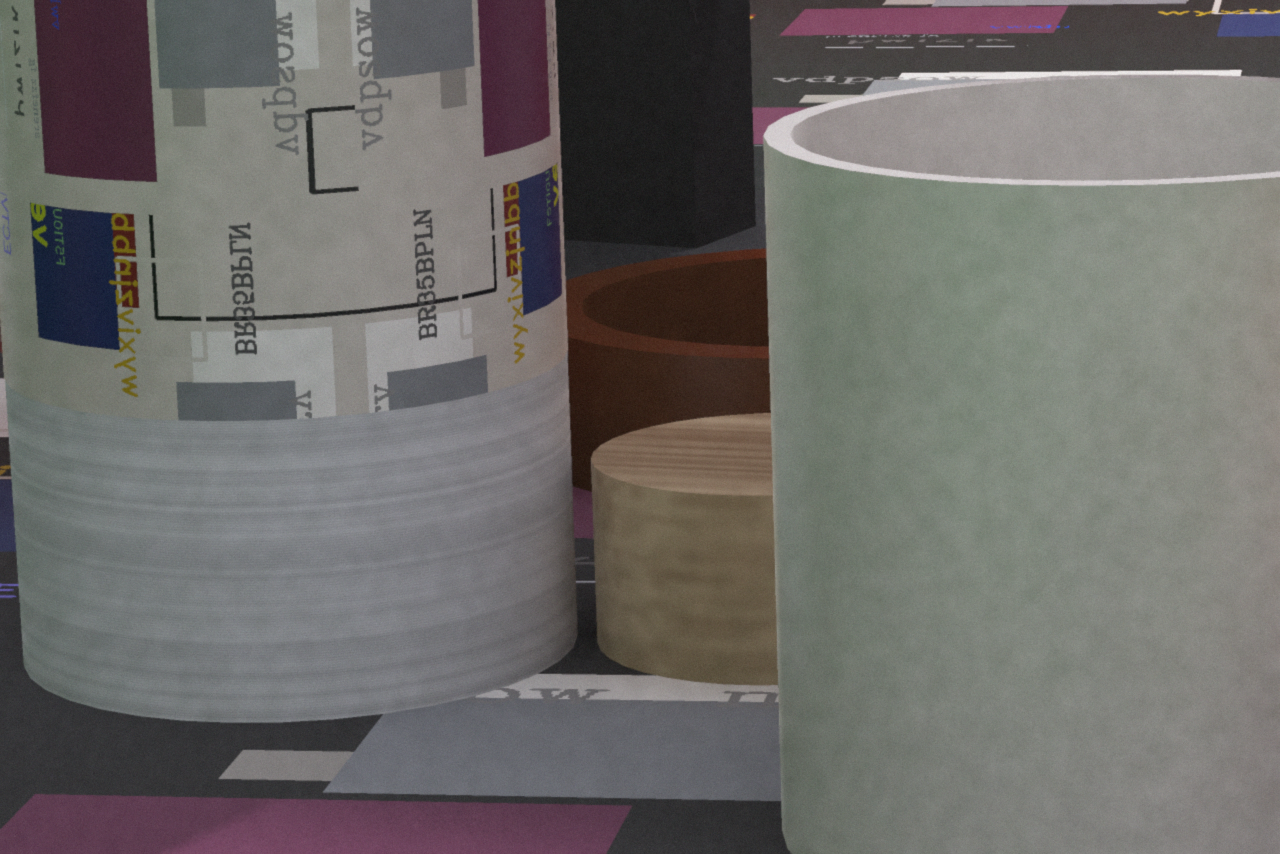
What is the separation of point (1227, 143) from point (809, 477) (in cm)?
7.8

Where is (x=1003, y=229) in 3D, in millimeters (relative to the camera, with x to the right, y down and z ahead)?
(38, -21, 463)

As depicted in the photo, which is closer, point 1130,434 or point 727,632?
point 1130,434

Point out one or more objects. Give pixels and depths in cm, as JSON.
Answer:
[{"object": "mug", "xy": [1028, 466], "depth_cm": 46.8}]

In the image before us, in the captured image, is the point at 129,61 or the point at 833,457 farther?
the point at 129,61

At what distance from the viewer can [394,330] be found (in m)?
0.56

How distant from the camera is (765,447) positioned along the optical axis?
1.964 feet

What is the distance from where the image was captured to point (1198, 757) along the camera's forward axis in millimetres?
473

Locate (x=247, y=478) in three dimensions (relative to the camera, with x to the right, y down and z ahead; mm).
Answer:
(-50, 7, 561)

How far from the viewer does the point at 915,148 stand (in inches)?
20.83

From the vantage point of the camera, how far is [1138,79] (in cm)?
53.3

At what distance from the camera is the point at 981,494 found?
0.47 m

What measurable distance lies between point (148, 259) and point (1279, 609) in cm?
16.2

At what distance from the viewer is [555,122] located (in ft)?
1.92

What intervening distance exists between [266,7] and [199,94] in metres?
0.01

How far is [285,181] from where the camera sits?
0.55 meters

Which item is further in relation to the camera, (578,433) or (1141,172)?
(578,433)
